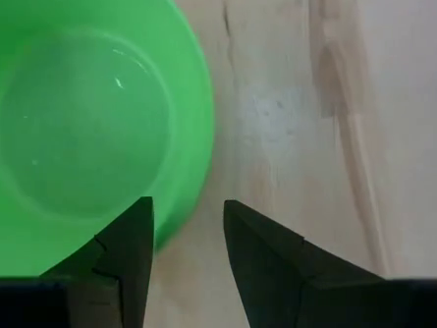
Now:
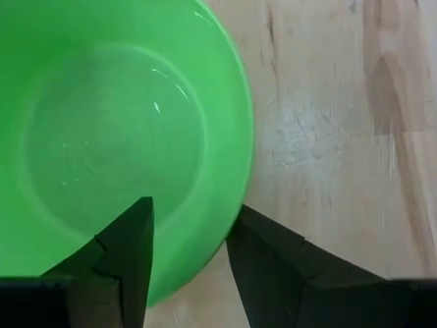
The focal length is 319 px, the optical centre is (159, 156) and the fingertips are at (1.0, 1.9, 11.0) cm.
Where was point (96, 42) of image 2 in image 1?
[63, 28]
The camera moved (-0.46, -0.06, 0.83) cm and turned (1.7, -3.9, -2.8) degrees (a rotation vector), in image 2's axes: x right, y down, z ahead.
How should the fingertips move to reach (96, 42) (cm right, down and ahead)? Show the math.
In image 1: (63, 28)
Lens distortion: small
With the camera's turn undone = (63, 28) rotated by (-1.7, 3.9, 2.8) degrees = (93, 37)
Disparity in y = 37 - 42 = -5 px, too small to triangulate
Depth by eye ~ 14.2 cm
Right of the camera = (x - centre x) * depth / focal length = (96 - 159) * 14.2 / 319 = -2.8 cm
Down from the camera = (y - centre y) * depth / focal length = (42 - 156) * 14.2 / 319 = -5.1 cm
From the fingertips = (right, down, depth) - fingertips = (-2.8, -5.1, 14.2) - (1.0, 1.9, 11.0) = (-3.8, -7.0, 3.2) cm
Would closing now pinch that exact spot? no
